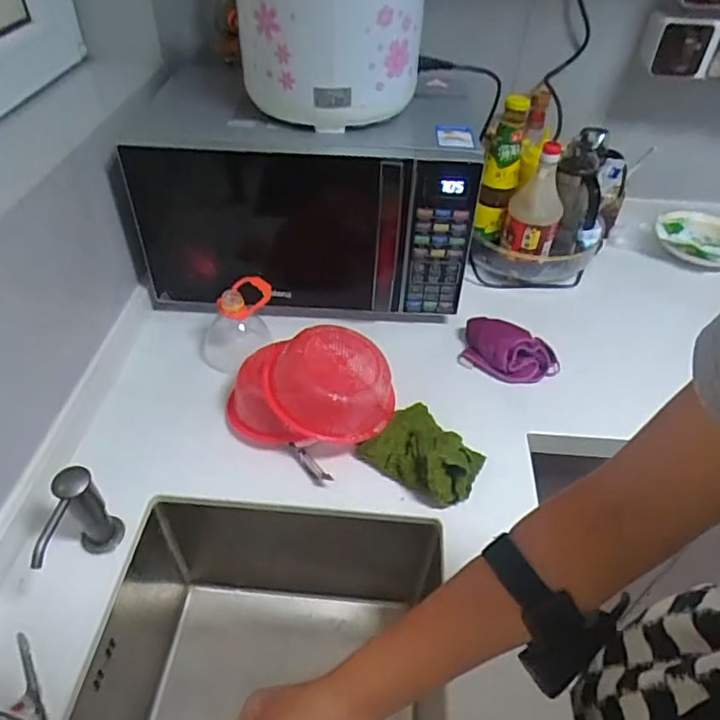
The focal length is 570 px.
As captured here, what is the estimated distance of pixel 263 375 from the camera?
2.317 ft

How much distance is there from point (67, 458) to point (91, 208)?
1.096 ft

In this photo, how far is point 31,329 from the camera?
75.3 cm

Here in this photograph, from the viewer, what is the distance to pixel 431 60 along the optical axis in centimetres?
79.7

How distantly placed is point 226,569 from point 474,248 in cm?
65.8

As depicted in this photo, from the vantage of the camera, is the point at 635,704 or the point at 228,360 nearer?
the point at 635,704

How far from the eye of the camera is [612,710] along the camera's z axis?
0.53 m

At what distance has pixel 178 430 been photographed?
2.496ft

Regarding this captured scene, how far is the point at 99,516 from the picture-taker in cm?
61.8

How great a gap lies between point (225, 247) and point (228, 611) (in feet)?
1.75

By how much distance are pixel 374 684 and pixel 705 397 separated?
0.926 ft

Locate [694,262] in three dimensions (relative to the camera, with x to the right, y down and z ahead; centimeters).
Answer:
(63.2, -18.4, 108.0)

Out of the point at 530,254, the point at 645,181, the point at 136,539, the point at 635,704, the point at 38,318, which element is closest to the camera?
the point at 635,704

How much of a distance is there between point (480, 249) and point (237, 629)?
0.71 metres

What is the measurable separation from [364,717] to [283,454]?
0.38 m

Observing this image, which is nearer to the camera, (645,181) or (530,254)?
(530,254)

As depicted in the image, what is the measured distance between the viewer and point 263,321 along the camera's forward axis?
89.1 centimetres

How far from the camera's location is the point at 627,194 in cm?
112.4

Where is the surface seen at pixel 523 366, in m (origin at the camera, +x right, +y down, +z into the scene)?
(0.243, 0.009, 0.847)

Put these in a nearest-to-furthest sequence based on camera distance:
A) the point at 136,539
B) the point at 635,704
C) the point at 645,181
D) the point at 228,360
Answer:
1. the point at 635,704
2. the point at 136,539
3. the point at 228,360
4. the point at 645,181

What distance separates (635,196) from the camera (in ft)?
3.74

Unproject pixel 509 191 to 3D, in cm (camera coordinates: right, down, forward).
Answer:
(25.2, -28.3, 96.5)

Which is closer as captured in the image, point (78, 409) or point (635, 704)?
point (635, 704)
